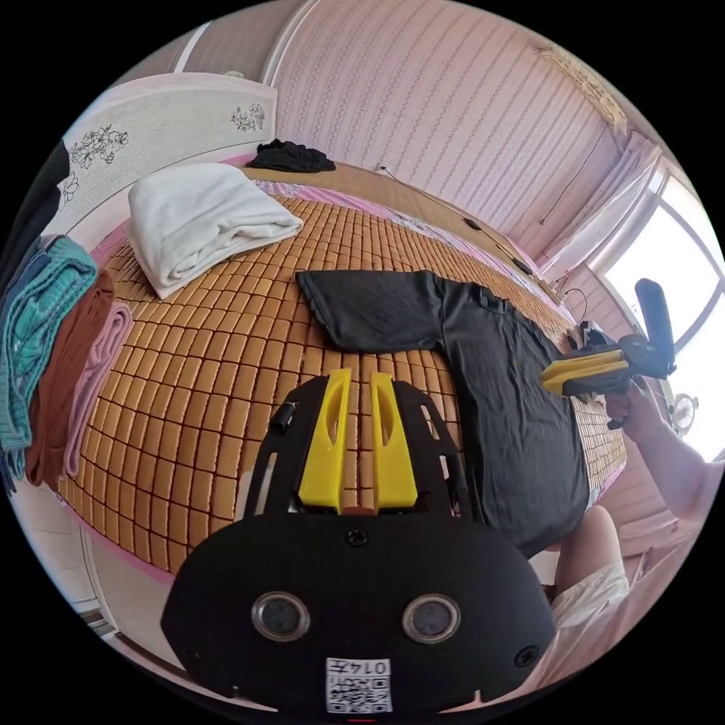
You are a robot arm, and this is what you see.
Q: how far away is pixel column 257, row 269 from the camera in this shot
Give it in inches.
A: about 13.3 inches
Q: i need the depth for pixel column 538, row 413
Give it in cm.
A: about 39.0 centimeters
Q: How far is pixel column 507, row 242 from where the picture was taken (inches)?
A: about 53.9 inches
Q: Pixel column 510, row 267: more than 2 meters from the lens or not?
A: no
